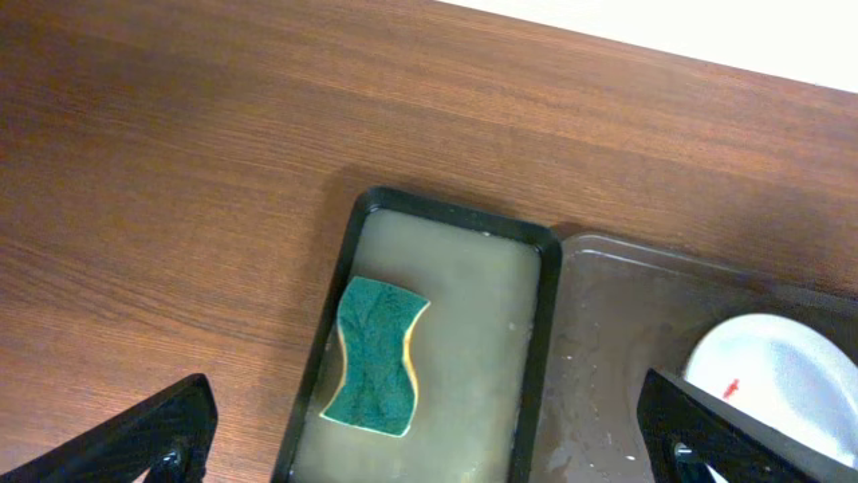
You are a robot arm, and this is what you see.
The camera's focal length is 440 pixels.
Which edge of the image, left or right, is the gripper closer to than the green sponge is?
Right

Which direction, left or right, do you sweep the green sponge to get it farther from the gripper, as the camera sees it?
Left

